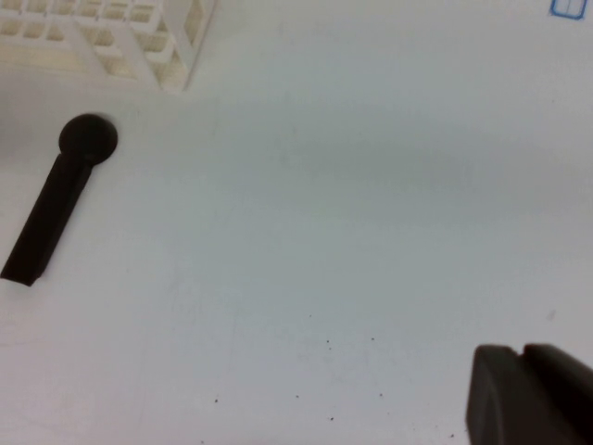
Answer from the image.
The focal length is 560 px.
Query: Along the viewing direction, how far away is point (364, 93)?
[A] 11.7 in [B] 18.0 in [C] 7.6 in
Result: [B]
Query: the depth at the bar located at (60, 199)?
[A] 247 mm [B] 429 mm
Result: [B]
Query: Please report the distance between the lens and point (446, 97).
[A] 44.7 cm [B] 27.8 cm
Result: [A]
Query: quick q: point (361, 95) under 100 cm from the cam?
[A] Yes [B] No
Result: [A]
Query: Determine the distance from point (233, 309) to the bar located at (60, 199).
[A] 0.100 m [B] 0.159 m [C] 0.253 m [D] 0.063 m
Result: [B]
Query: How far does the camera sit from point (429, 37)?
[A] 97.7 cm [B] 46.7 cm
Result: [B]
